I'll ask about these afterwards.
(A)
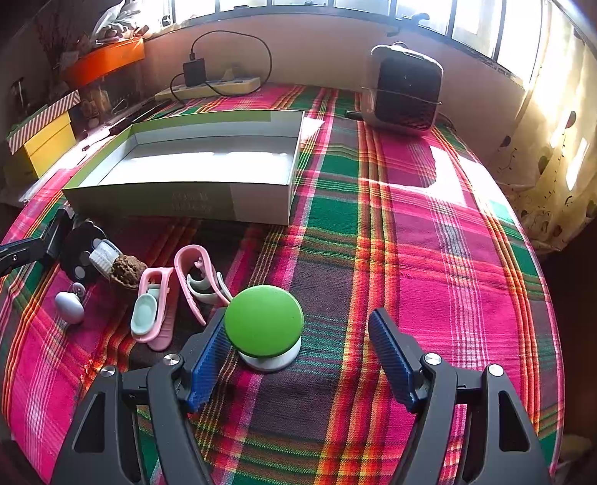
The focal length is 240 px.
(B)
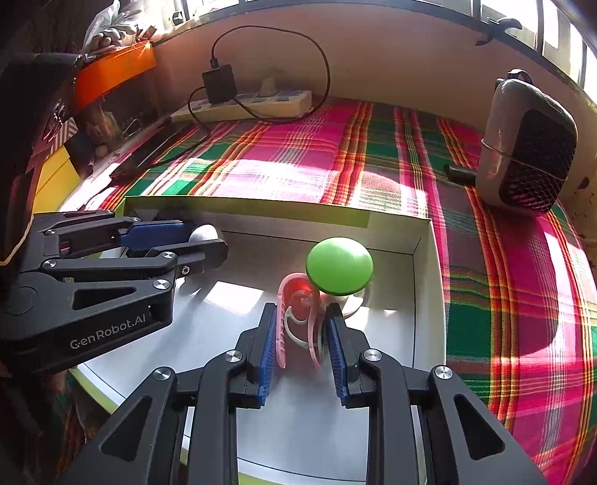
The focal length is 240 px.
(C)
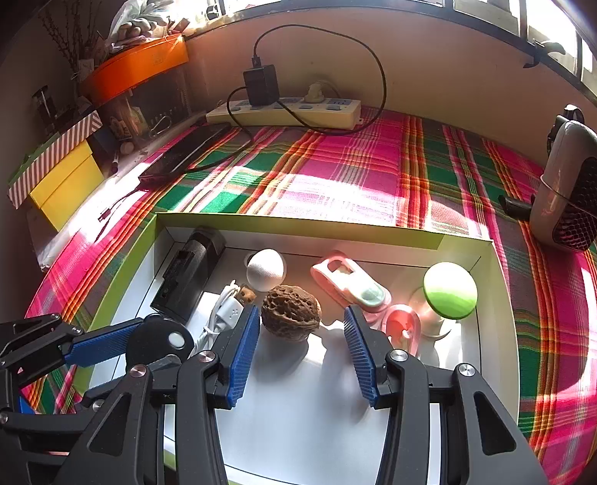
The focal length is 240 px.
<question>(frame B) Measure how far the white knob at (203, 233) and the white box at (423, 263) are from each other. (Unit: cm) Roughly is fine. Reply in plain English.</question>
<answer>The distance from the white knob at (203, 233) to the white box at (423, 263) is 14 cm.</answer>
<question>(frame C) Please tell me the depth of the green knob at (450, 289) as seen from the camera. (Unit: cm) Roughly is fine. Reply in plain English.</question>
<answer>The green knob at (450, 289) appears at a camera distance of 10 cm.</answer>
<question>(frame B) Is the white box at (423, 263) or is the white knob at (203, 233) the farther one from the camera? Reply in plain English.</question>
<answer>Seen from the camera, of the white box at (423, 263) and the white knob at (203, 233) the further one is the white knob.</answer>
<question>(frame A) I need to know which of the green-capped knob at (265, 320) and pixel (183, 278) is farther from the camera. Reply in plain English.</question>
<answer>Of the green-capped knob at (265, 320) and pixel (183, 278), the camera is farther from pixel (183, 278).</answer>
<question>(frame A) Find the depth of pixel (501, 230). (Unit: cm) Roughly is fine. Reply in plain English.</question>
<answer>As far as I can tell, pixel (501, 230) is 19 cm from the camera.</answer>
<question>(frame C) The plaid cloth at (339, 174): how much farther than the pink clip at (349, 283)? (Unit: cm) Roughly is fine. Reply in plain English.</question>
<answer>The depth of the plaid cloth at (339, 174) minus the depth of the pink clip at (349, 283) comes out to 10 cm.</answer>
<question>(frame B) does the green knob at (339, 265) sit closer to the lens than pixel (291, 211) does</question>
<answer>Yes.</answer>
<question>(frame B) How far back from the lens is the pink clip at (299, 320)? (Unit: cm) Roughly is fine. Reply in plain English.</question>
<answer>The z-distance from the camera to the pink clip at (299, 320) is 12 cm.</answer>
